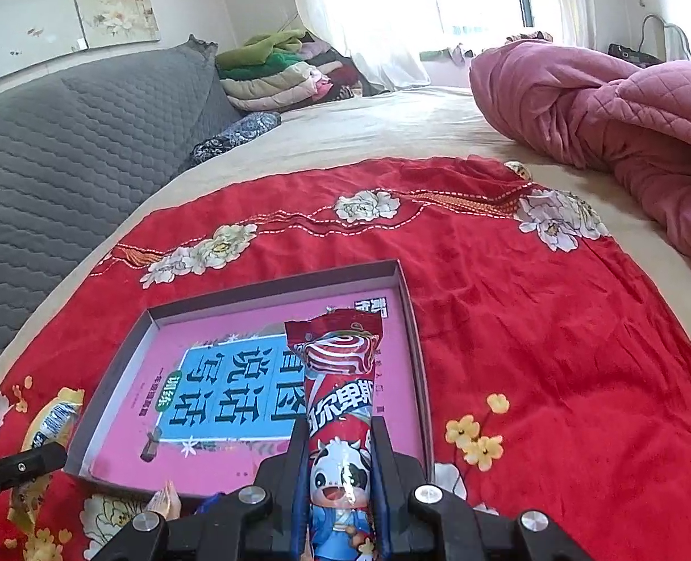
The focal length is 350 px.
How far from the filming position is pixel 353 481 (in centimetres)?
8.3

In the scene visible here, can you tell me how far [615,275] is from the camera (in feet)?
0.993

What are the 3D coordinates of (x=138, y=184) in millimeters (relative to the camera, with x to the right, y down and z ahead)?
(-660, -337, 965)

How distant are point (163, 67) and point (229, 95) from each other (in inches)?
21.21

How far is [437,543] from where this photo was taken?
0.055 meters

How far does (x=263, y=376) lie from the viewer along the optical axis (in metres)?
0.283

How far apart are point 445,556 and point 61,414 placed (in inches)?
9.81

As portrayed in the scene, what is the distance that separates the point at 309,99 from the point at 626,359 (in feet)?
6.035

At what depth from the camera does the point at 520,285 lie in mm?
311

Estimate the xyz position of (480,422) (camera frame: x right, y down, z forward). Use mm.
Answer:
(92, 93, 208)

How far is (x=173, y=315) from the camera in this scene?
376mm

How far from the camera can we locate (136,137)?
38.22 inches

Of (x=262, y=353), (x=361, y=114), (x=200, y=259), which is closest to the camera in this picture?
(x=262, y=353)

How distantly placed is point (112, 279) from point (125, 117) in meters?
0.768

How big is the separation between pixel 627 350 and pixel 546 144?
0.486 m

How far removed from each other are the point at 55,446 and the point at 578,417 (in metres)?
0.365

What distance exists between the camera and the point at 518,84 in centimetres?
52.7

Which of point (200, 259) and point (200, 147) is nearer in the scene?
point (200, 259)

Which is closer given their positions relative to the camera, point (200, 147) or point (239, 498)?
point (239, 498)

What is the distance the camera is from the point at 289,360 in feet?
0.965

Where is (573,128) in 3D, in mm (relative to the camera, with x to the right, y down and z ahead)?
(413, -302, 502)

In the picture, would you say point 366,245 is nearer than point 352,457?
No

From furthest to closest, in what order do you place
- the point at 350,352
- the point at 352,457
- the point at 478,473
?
the point at 478,473
the point at 350,352
the point at 352,457
